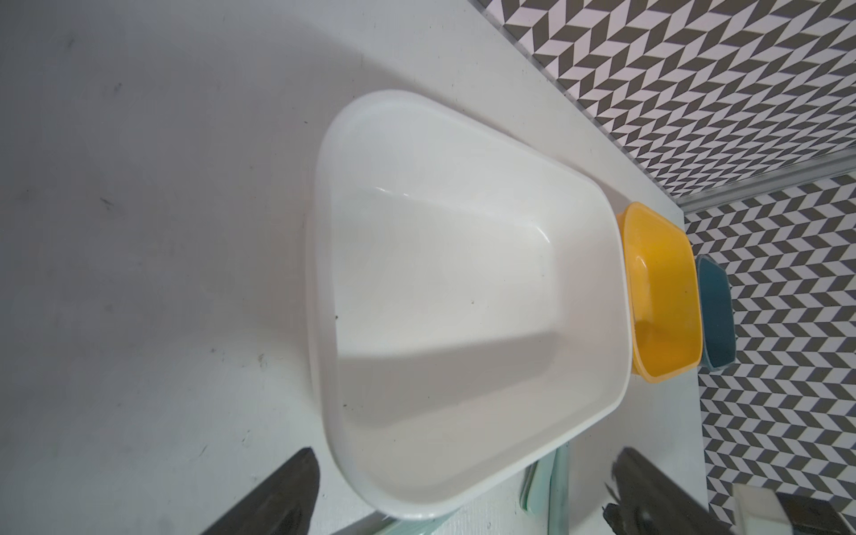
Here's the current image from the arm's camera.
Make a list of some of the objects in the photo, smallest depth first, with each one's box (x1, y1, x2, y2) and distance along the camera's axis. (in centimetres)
- white plastic tub: [307, 91, 632, 519]; 23.2 cm
- green plastic utensil: [521, 450, 556, 514]; 25.4 cm
- yellow plastic container: [617, 202, 703, 383]; 44.3 cm

